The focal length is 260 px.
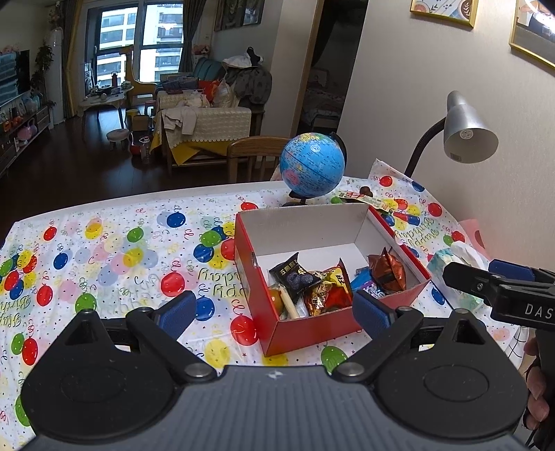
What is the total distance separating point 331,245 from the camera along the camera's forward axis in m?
0.557

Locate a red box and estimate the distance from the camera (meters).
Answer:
(258, 278), 0.337 meters

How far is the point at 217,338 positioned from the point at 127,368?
0.332 meters

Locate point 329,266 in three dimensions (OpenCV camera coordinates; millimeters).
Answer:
(110, 70, 513)

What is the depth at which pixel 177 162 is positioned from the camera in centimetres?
194.7

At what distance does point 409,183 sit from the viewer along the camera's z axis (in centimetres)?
70.9

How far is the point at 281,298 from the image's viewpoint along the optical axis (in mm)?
391

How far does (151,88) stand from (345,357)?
4.740m

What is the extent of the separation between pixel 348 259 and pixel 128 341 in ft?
1.654

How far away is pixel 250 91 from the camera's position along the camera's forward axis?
1.870 meters

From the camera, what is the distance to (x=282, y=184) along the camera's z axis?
0.737 m

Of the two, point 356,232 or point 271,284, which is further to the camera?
point 356,232

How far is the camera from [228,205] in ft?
2.033

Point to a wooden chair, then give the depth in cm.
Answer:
[253,154], 95.8 cm

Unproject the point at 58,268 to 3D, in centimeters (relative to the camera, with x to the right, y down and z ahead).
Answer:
(-42.7, 7.3, 37.8)

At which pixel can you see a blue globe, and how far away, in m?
(312,165), 0.484 m

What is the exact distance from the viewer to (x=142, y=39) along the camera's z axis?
3160 mm

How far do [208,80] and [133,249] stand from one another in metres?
2.983

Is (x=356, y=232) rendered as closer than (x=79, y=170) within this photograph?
Yes

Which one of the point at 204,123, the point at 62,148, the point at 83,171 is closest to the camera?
the point at 204,123
